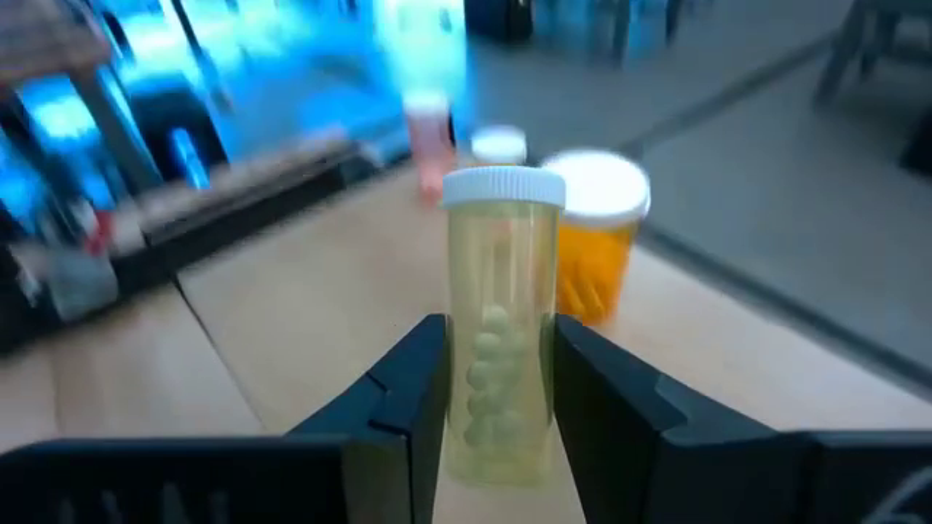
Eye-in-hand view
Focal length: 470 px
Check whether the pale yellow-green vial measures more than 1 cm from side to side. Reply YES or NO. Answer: YES.
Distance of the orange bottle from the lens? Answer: 18.4 cm.
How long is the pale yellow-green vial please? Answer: 6.6 cm.
